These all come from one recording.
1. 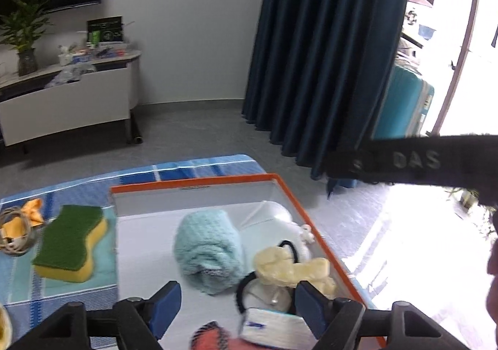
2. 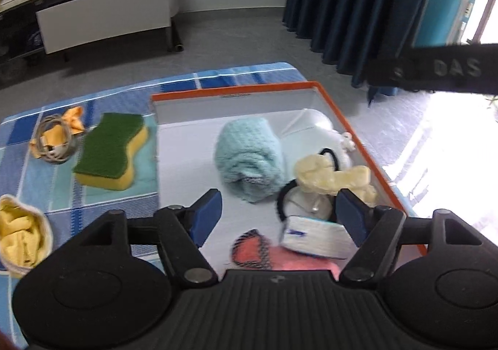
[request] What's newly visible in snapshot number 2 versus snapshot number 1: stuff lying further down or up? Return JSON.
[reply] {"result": "down"}
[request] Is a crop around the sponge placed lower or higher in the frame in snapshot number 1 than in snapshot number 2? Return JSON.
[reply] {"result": "lower"}
